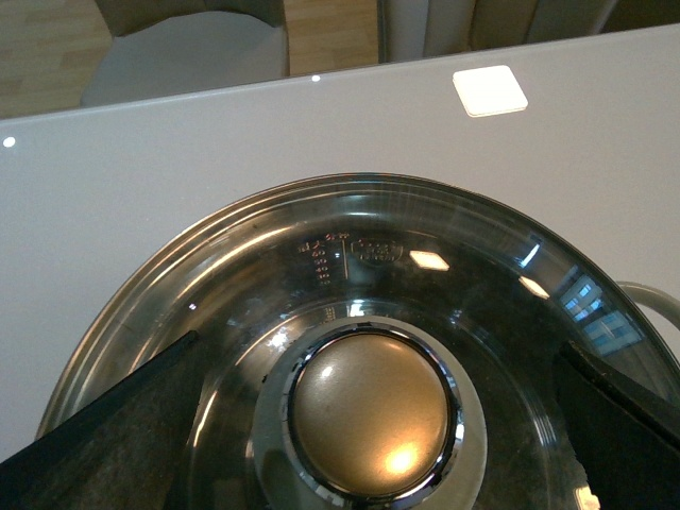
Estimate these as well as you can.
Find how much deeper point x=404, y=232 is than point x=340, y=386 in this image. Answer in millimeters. 110 mm
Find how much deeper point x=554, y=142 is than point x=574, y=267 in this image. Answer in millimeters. 230 mm
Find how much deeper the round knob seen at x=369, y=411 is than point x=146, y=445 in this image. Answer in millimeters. 28 mm
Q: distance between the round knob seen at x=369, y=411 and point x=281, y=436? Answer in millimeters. 23 mm
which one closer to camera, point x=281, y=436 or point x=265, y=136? point x=281, y=436
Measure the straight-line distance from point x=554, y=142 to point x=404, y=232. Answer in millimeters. 292 mm
